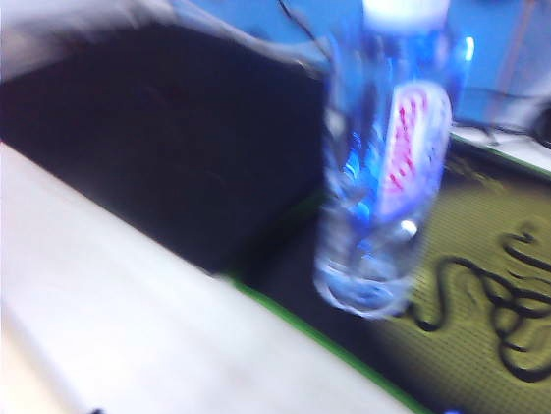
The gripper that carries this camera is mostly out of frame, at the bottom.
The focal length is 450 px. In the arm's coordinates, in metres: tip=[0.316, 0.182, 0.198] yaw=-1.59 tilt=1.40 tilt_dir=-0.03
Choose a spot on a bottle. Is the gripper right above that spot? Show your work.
Bottle: at (388, 157)
Spot straight below the gripper: below the picture
Offset right in the picture ≈ 0.037 m
Offset up in the picture ≈ 0.121 m
Picture right, in the arm's axes = (cos(yaw), sin(yaw)) = (cos(-1.59), sin(-1.59)) = (-0.019, -1.000)
Picture up, in the arm's axes = (-sin(yaw), cos(yaw)) = (1.000, -0.019)
Move = offset right · picture right + offset up · picture up = 0.037 · (-0.019, -1.000) + 0.121 · (1.000, -0.019) = (0.120, -0.039) m
Target = tip + move = (0.316, 0.182) + (0.120, -0.039) = (0.436, 0.143) m
Distance to move = √(0.120² + (-0.039)²) = 0.126 m
Lined up (within 0.02 m)? 0.126 ≥ 0.02, so no
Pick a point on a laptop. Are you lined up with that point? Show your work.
Laptop: at (167, 138)
Spot straight below the gripper: below the picture
Offset right in the picture ≈ -0.116 m
Offset up in the picture ≈ 0.277 m
Picture right, in the arm's axes = (cos(yaw), sin(yaw)) = (cos(-1.59), sin(-1.59)) = (-0.019, -1.000)
Picture up, in the arm's axes = (-sin(yaw), cos(yaw)) = (1.000, -0.019)
Move = offset right · picture right + offset up · picture up = -0.116 · (-0.019, -1.000) + 0.277 · (1.000, -0.019) = (0.279, 0.111) m
Target = tip + move = (0.316, 0.182) + (0.279, 0.111) = (0.595, 0.293) m
Distance to move = √(0.279² + 0.111²) = 0.300 m
Lined up (within 0.02 m)? 0.300 ≥ 0.02, so no
